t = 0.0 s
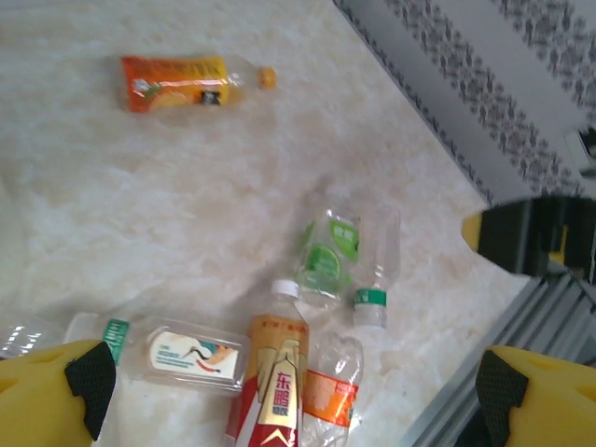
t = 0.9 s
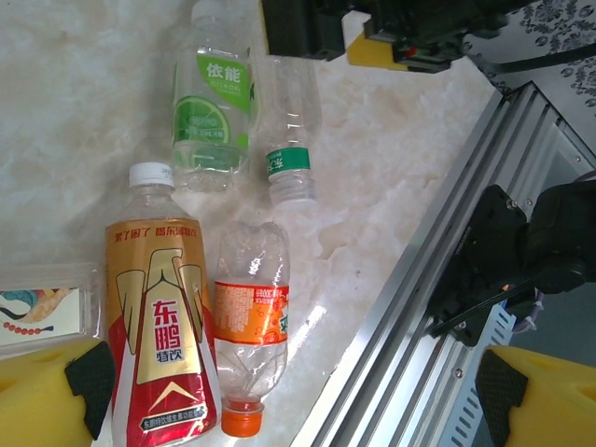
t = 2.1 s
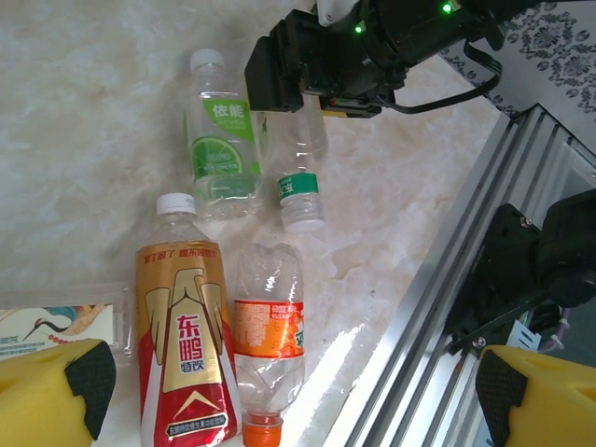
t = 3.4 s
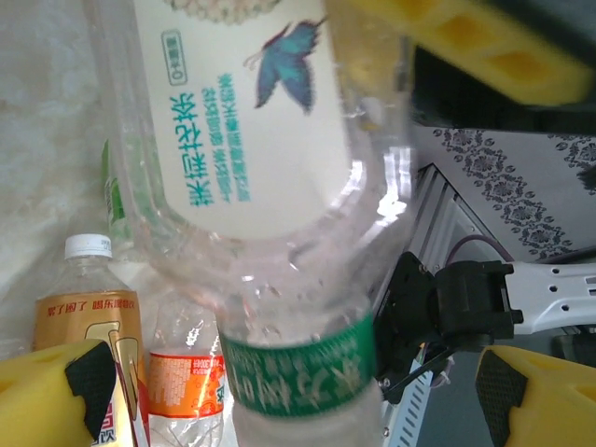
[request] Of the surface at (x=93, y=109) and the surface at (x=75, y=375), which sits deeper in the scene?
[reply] The surface at (x=93, y=109).
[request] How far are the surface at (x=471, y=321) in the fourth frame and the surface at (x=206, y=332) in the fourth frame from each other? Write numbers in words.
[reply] Twenty-five centimetres.
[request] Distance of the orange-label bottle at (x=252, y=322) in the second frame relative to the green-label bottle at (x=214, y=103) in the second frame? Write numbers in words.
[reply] Sixteen centimetres.
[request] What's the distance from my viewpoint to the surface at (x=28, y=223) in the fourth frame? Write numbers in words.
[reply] Twenty-eight centimetres.
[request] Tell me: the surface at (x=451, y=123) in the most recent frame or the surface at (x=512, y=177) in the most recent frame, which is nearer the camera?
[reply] The surface at (x=451, y=123) in the most recent frame.
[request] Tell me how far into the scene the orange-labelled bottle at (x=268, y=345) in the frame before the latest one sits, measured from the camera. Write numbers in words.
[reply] Twenty-seven centimetres.
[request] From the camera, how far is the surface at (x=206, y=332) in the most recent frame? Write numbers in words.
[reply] Twenty-seven centimetres.
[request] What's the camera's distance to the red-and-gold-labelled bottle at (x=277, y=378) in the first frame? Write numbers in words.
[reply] Thirty-four centimetres.
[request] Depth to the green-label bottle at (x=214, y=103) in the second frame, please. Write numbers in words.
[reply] Twenty-seven centimetres.
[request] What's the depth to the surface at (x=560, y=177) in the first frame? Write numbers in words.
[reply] Sixty-two centimetres.
